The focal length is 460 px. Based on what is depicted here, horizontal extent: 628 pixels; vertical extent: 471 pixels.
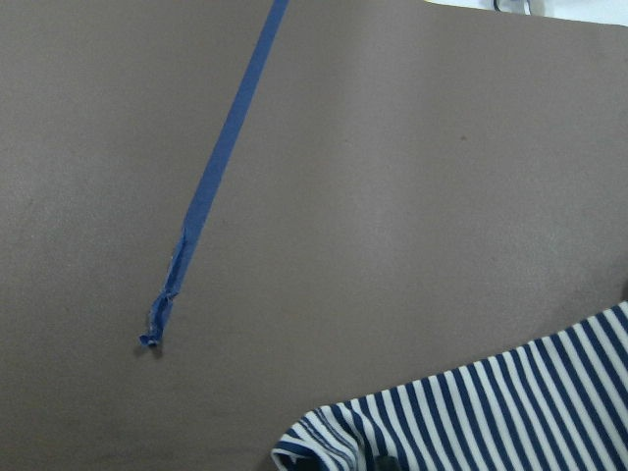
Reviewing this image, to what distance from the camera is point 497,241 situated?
0.21 metres

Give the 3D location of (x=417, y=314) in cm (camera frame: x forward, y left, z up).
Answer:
(19.1, -4.3, -3.2)

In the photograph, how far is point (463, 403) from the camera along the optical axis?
0.17 metres

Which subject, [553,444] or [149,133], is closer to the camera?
[553,444]

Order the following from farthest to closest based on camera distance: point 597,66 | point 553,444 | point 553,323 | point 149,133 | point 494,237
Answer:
1. point 597,66
2. point 149,133
3. point 494,237
4. point 553,323
5. point 553,444

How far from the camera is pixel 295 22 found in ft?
0.95

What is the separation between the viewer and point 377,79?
263 mm

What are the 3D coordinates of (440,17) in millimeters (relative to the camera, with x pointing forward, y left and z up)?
(293, -81, 142)

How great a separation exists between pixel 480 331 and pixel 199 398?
115mm

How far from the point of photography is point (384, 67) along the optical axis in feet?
0.88

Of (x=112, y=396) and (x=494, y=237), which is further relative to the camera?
(x=494, y=237)

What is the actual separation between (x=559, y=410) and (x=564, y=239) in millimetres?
78

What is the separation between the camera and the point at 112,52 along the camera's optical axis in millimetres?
277

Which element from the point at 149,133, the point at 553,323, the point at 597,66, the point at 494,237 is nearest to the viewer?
the point at 553,323

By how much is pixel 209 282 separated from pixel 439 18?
224 mm

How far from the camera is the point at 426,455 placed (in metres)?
0.16

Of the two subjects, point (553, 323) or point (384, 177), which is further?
point (384, 177)

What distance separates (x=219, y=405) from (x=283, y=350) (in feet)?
0.10

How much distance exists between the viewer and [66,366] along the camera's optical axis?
18.0 cm

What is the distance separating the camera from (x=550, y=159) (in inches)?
9.19

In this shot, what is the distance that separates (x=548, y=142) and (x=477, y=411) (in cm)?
14.7

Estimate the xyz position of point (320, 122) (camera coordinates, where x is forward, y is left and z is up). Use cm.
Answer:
(24.7, -0.3, 6.3)

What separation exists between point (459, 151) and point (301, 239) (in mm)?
97
